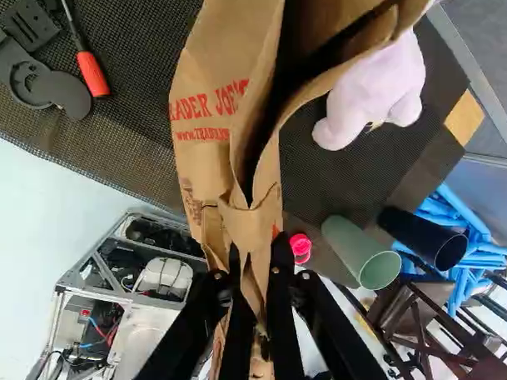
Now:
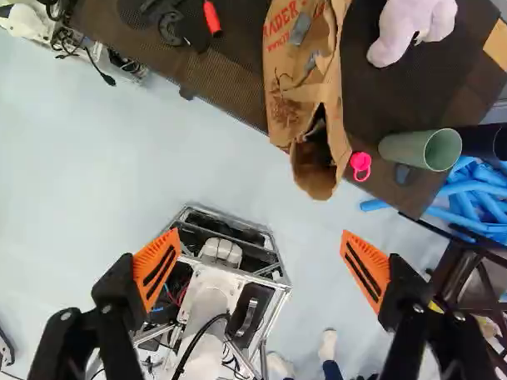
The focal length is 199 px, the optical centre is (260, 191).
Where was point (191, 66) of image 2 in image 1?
[70, 134]
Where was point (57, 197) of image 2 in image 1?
out of view
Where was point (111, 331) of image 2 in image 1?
on the gripper
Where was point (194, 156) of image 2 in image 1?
hidden
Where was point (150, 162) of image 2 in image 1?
[70, 185]
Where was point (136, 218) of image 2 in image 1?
[59, 249]
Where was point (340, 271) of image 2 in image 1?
hidden
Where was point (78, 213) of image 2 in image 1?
out of view
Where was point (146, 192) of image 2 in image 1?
[69, 220]
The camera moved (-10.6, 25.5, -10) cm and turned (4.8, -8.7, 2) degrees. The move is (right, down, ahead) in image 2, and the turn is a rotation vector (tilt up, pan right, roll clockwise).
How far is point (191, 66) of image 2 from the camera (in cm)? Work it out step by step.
In image 1: (70, 134)
Lens distortion: small
Without the rotation = (70, 134) rotated by (-4.8, 8.7, -2) degrees = (122, 162)
Disparity in y = 162 - 66 = 96 px
Pixels from centre = 162 - 191 = -29 px
Depth = (focal length * move down - pixels from centre * move ahead) / disparity = (199 * 25.5 - (-29) * (-10)) / 96 = (5074.5 - 290) / 96 = 4784.5 / 96 = 49.8 cm
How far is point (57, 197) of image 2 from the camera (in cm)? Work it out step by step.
In image 1: out of view, so can't triangulate
Depth: about 113.9 cm
